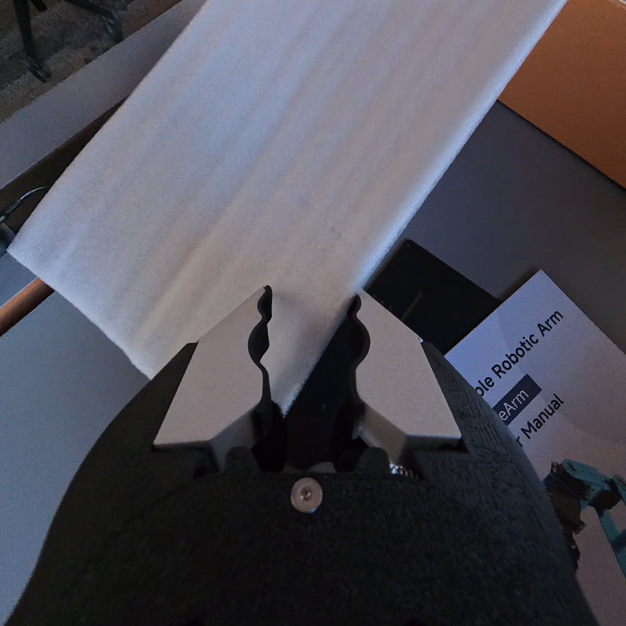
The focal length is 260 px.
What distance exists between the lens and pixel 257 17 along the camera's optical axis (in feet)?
0.616

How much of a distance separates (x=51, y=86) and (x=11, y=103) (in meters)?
0.188

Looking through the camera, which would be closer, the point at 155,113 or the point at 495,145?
the point at 155,113

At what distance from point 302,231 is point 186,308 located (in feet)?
0.330

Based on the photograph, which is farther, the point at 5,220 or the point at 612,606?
the point at 5,220

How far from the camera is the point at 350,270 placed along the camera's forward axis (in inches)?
5.56

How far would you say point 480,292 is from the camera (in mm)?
224

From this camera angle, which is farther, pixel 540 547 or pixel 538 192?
pixel 538 192

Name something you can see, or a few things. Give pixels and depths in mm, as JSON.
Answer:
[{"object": "thin white foam sheet", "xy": [271, 152], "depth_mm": 175}, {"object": "orange cardboard box wall", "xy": [576, 84], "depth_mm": 221}, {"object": "grey tabletop", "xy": [508, 203], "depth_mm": 243}, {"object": "flat black panel", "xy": [430, 291], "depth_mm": 223}, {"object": "teal drawing", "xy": [595, 492], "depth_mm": 191}]

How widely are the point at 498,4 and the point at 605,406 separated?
281 mm

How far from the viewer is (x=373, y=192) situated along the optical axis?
0.480ft

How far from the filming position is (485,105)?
5.52 inches

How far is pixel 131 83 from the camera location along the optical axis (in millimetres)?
266

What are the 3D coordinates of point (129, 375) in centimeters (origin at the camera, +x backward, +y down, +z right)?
(-20.5, 4.9, -14.3)

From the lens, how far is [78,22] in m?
1.267

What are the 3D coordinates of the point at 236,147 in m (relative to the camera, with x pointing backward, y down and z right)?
(-0.184, -0.116, -0.054)

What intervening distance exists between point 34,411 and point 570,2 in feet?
1.646

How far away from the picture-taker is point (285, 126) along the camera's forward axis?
17.4cm
